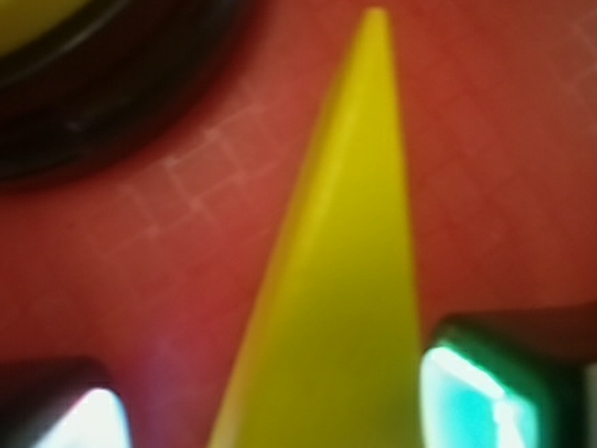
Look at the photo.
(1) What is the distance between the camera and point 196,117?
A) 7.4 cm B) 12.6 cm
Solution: A) 7.4 cm
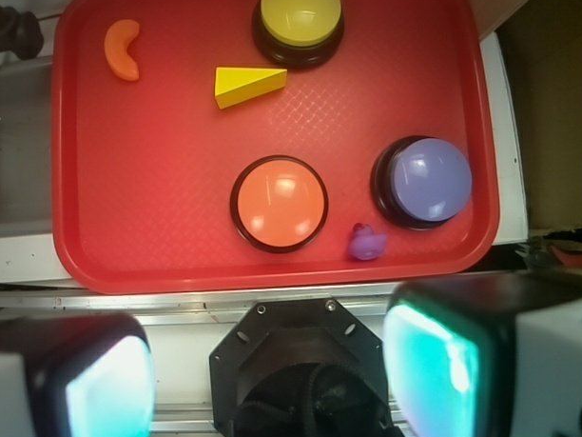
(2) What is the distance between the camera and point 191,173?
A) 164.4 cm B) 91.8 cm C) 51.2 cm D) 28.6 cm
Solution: D) 28.6 cm
